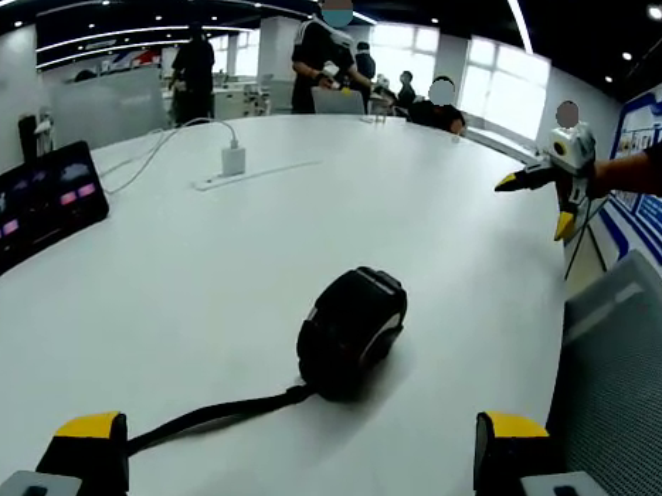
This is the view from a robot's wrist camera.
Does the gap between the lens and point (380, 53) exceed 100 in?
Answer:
yep
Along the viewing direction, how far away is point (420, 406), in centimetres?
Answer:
Estimated at 21.5 cm.
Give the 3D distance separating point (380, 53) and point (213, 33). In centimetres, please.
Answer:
It comes to 371.2 cm.
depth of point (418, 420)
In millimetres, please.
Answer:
Maybe 202 mm.
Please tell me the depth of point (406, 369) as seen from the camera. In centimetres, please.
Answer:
Its depth is about 24.6 cm.
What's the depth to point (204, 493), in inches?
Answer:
Approximately 4.9 in.
